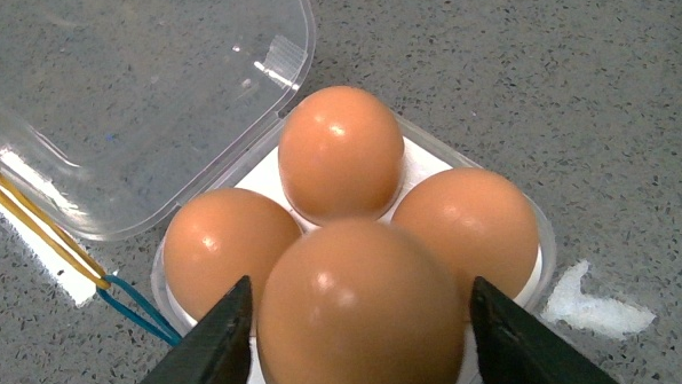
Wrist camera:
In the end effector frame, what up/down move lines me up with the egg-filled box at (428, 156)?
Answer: 0.3 inches up.
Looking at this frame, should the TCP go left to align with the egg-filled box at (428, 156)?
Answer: no
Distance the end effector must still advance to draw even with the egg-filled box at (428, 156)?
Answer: 2.0 inches ahead.
